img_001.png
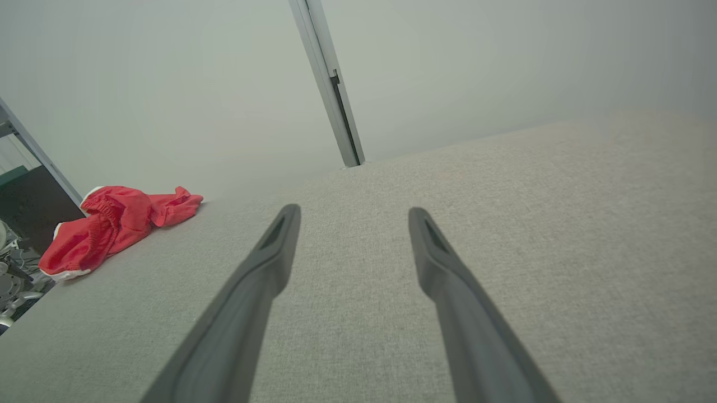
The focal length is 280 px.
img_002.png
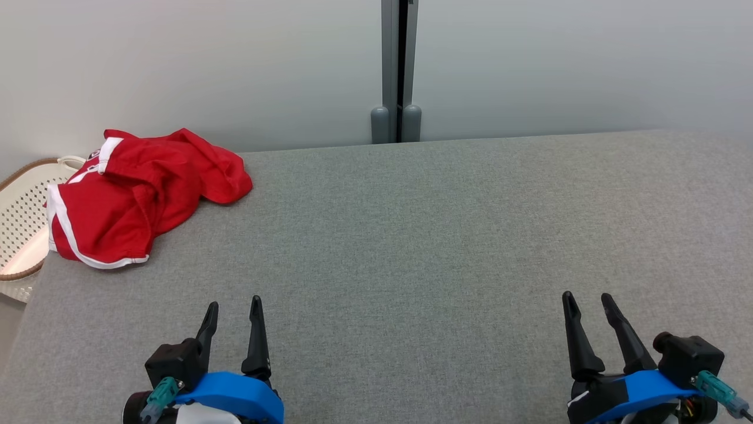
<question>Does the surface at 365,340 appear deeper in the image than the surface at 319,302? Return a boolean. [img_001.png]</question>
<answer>False</answer>
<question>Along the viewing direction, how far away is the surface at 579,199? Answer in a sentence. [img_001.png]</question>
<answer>That's 26.0 centimetres.</answer>
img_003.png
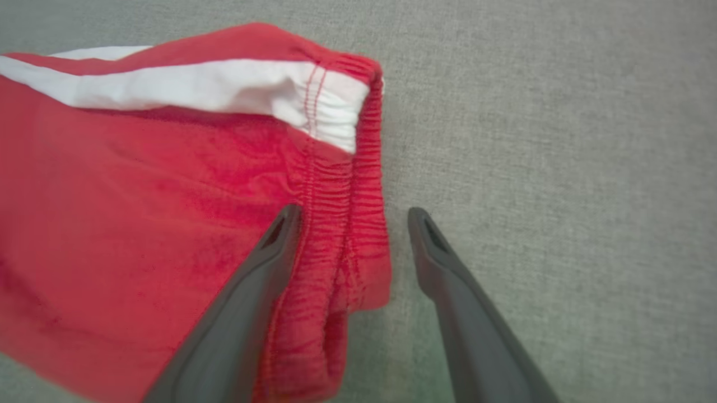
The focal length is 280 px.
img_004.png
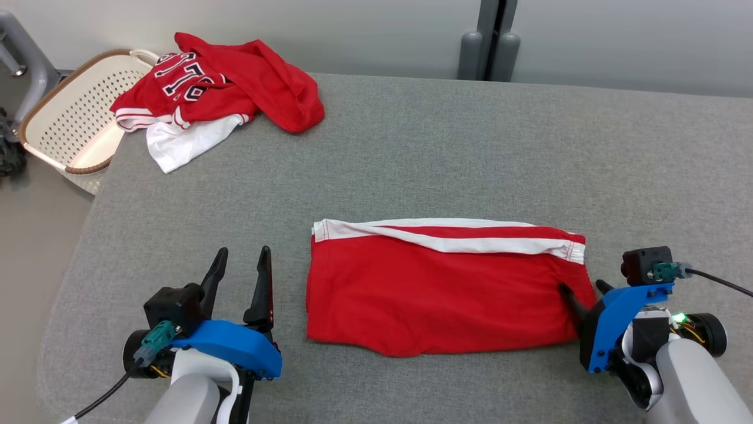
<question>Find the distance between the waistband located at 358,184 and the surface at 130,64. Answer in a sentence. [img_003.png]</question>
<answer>That's roughly 11.7 centimetres.</answer>
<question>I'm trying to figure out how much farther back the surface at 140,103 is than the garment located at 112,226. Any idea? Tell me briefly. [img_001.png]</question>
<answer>About 28.7 centimetres further away.</answer>
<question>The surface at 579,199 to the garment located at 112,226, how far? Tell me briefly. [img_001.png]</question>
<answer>roughly 68.6 centimetres</answer>
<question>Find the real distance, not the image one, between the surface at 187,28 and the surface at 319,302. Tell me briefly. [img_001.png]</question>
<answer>Looks like 74.8 centimetres.</answer>
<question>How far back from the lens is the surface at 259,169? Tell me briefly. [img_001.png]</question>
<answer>About 83.8 centimetres.</answer>
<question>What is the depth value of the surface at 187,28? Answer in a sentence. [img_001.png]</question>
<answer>It's about 64.8 centimetres away.</answer>
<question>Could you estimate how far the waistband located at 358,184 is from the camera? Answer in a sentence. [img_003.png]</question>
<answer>The waistband located at 358,184 sits about 10.5 centimetres away.</answer>
